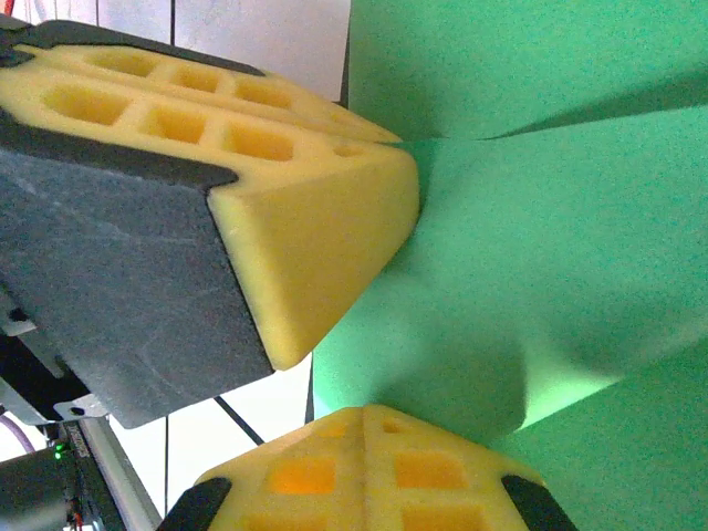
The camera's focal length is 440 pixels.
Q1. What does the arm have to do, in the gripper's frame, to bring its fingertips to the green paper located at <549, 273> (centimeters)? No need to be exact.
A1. Right by 3 centimetres, then up by 4 centimetres, then back by 1 centimetre.

